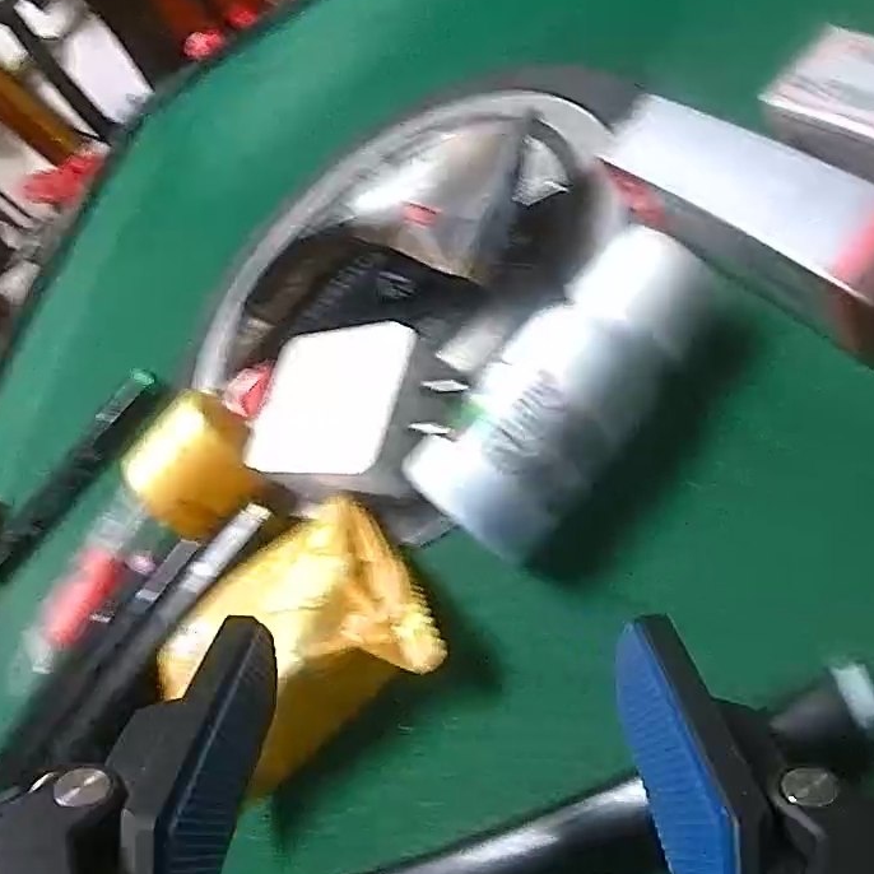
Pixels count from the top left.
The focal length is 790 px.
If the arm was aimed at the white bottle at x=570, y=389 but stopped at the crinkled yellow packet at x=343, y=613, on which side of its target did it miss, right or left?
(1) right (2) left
(2)
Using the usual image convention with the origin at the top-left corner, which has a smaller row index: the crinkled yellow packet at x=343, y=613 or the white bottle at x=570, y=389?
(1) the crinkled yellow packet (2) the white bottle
(2)
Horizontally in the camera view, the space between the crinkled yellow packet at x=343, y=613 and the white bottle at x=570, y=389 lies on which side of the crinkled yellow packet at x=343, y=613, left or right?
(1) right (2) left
(1)
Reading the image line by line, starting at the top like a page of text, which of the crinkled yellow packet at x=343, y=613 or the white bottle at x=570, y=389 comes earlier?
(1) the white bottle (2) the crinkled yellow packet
(1)
